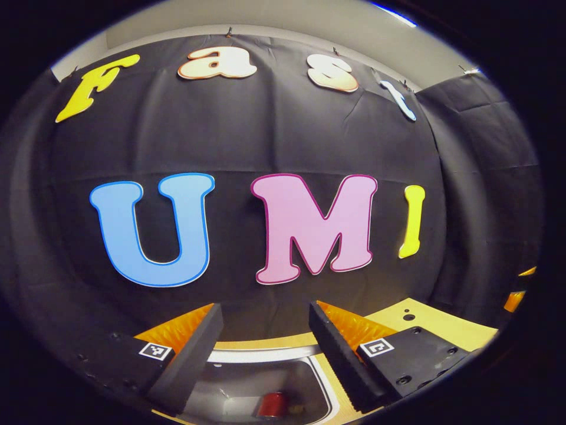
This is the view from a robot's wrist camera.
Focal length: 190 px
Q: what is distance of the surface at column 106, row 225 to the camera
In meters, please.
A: 0.311
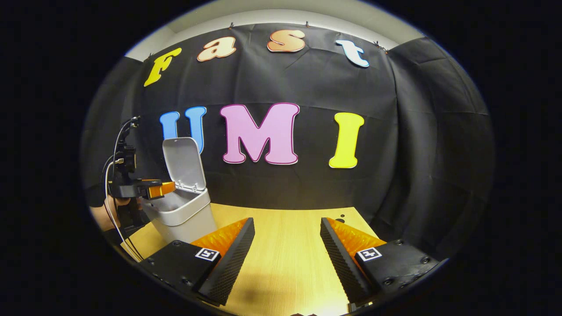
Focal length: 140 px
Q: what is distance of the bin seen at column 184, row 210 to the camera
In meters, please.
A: 0.264
